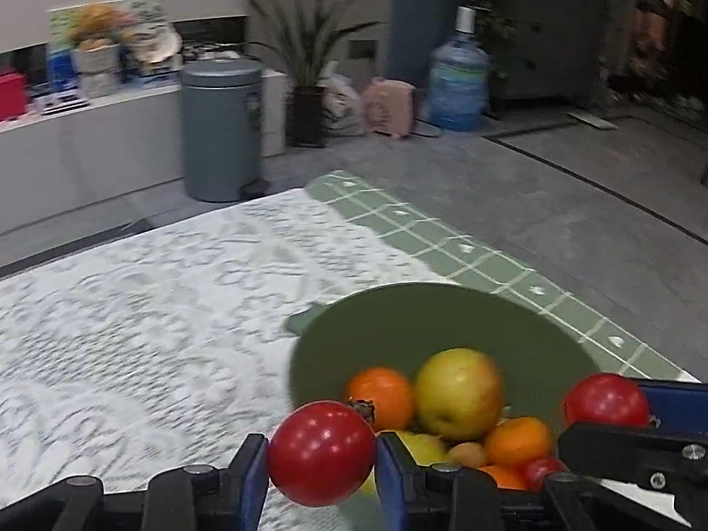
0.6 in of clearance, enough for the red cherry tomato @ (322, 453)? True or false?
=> false
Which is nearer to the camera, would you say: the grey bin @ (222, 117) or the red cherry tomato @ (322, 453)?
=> the red cherry tomato
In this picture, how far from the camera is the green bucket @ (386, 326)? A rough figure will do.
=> 15 in
